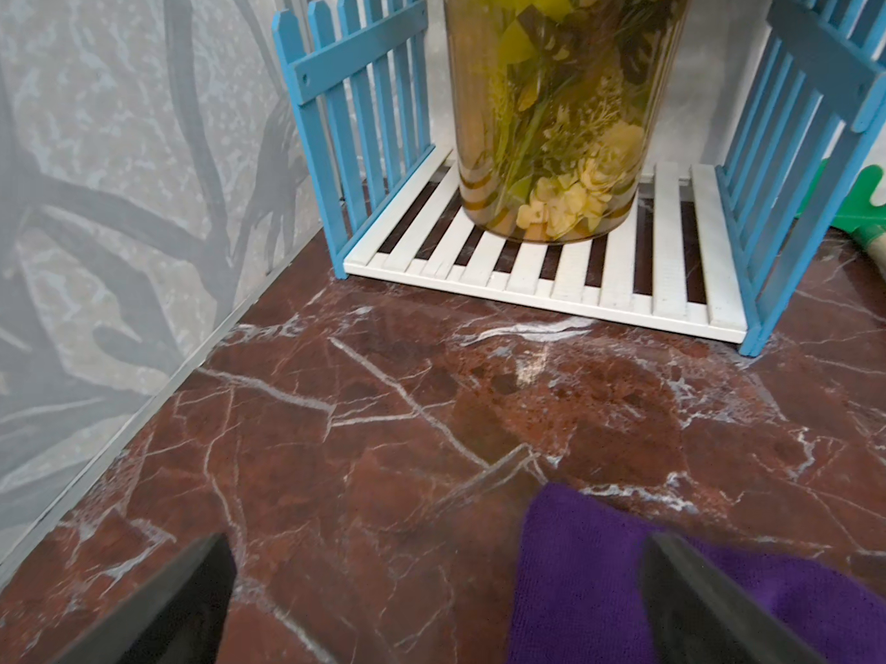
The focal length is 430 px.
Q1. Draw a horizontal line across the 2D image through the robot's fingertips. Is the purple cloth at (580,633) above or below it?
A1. Below

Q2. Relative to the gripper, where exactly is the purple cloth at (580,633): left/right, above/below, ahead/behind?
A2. Right by 5.5cm, down by 8.7cm, forward by 3.3cm

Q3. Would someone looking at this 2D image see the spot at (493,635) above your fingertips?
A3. No

